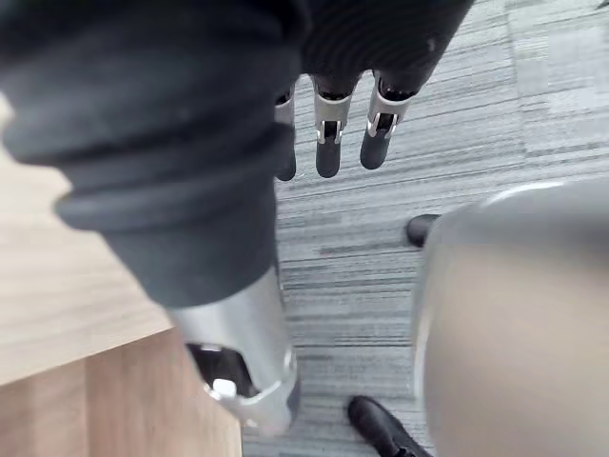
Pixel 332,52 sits 6.0 cm from the camera.
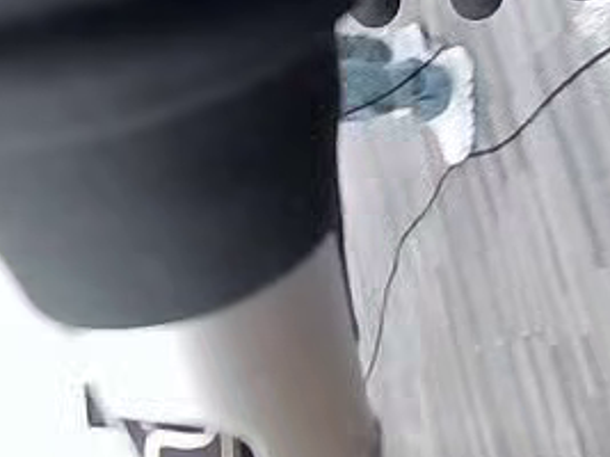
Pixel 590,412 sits 110.8 cm from the camera.
